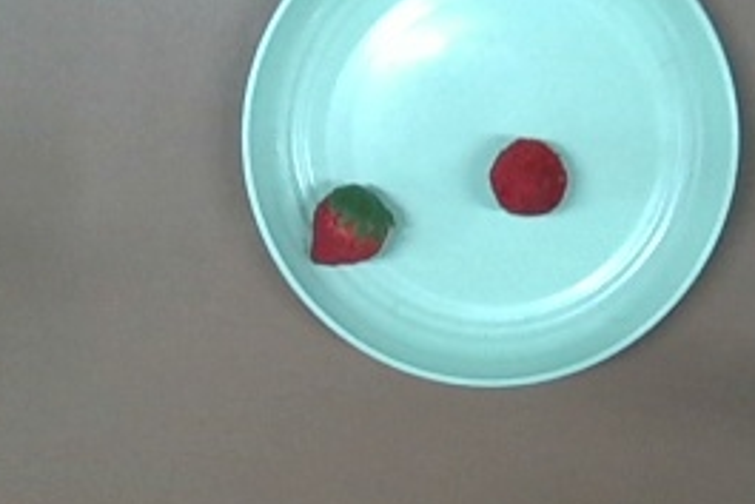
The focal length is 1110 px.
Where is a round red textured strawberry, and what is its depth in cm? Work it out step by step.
Location: (528, 172)
Edge pixels: (528, 138), (528, 214)
Size in pixels = 214 - 138 = 76 px
True size ≈ 3.1 cm
Distance from the camera = focal length · true size / size in pixels = 1110 · 3.1 / 76 = 45.3 cm
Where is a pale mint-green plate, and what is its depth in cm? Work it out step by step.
Location: (471, 21)
Edge pixels: (243, 138), (739, 138)
Size in pixels = 739 - 243 = 496 px
True size ≈ 19.9 cm
Distance from the camera = focal length · true size / size in pixels = 1110 · 19.9 / 496 = 44.5 cm
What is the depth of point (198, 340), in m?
0.495
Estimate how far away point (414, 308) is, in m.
0.474
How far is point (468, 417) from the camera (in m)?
0.493
